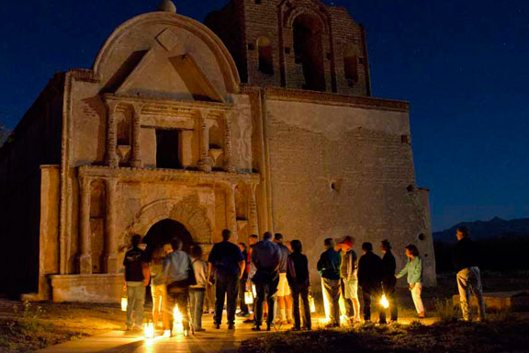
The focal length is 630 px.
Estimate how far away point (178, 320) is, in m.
9.01
